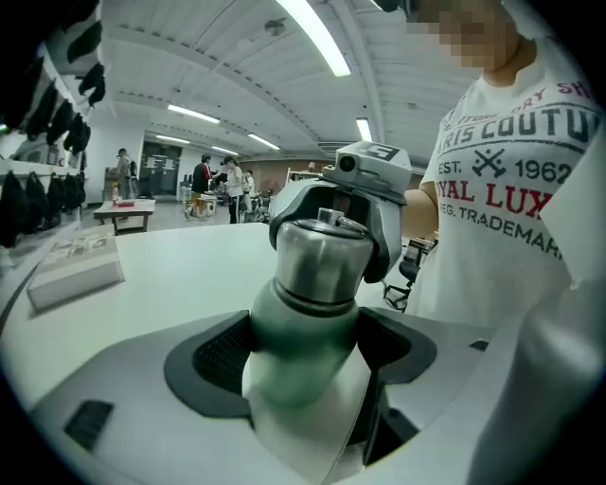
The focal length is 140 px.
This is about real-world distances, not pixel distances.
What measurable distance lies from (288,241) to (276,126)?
453.0cm

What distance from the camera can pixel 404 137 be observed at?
2.383 meters

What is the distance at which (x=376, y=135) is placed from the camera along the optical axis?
262.7 centimetres

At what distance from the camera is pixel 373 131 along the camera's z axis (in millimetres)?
2543

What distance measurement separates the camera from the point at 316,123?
9.484 feet

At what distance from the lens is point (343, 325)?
0.080m

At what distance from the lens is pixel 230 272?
25.8 cm

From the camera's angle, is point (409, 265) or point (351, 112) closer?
point (409, 265)

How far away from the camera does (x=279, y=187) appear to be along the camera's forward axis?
4.459 meters

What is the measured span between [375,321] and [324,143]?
181.17 inches

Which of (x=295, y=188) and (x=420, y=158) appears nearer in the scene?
(x=295, y=188)

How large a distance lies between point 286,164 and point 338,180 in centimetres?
497.9

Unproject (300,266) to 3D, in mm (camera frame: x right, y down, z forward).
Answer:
(-2, 13, 74)

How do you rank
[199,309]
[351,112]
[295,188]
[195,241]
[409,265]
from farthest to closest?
[351,112]
[409,265]
[195,241]
[199,309]
[295,188]

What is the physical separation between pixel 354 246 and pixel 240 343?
9.7 centimetres

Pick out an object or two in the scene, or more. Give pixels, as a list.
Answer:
- bottle [295,388]

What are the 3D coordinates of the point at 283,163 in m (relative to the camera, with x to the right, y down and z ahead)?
(-0.690, -2.596, 4.414)

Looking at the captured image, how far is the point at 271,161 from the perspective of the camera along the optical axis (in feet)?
14.528
